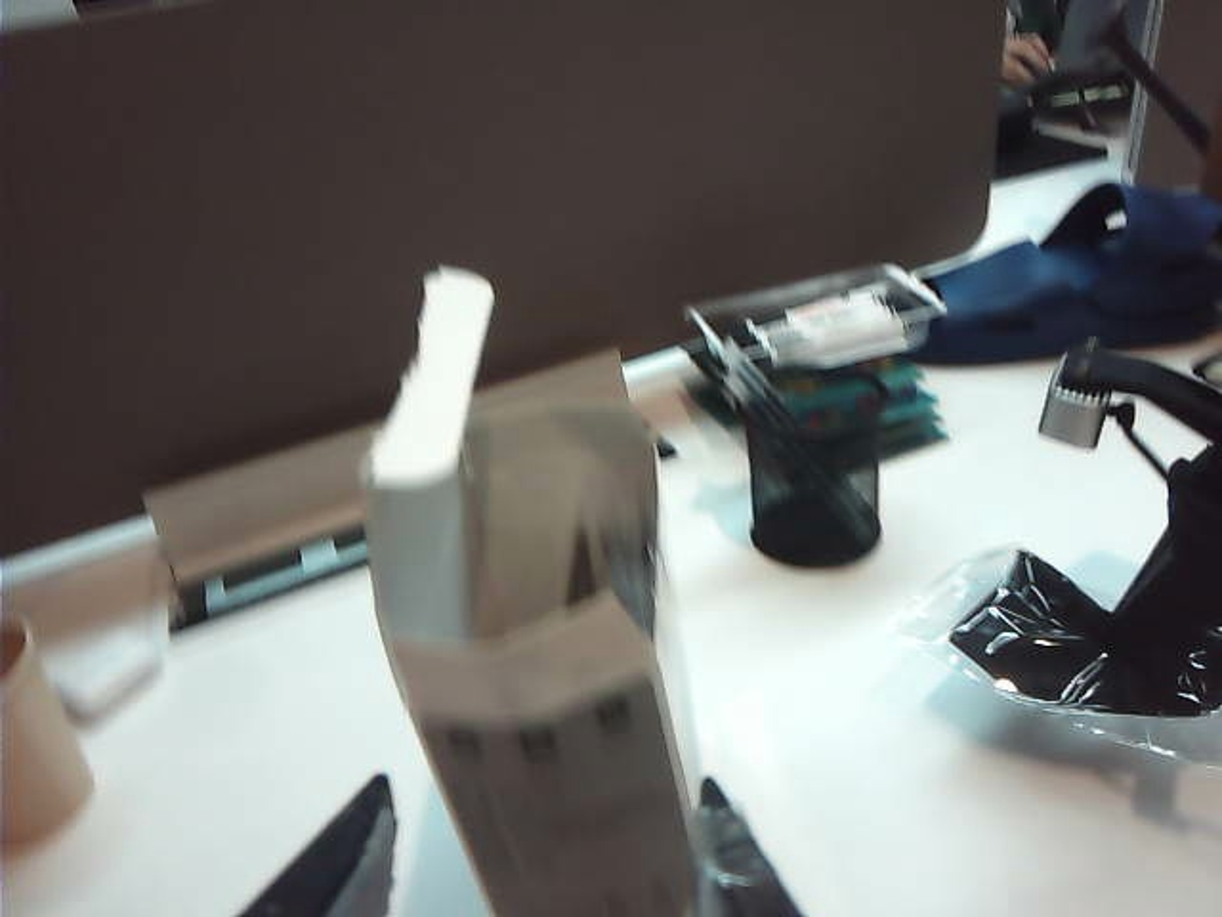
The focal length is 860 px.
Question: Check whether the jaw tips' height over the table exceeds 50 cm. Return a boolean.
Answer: false

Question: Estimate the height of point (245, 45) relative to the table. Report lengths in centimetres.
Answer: Relative to the table, the height of point (245, 45) is 31.9 cm.

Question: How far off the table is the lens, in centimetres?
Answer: The lens's height over the table is 35.4 cm.

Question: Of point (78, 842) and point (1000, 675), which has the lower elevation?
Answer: The one that's lower is point (78, 842).

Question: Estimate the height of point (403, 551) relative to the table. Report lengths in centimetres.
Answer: Measured up from the table, point (403, 551) is at 22.0 cm.

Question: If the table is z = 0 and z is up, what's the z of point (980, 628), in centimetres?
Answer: Measured up from the table, point (980, 628) is at 3.9 cm.

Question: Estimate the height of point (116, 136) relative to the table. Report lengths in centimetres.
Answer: Measured up from the table, point (116, 136) is at 28.4 cm.

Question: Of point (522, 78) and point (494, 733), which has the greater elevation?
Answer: The one that's higher is point (522, 78).

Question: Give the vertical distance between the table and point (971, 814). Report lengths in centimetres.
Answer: Point (971, 814) is 0.0 cm above the table.

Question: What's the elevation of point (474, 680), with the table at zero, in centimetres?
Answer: Measured up from the table, point (474, 680) is at 18.0 cm.

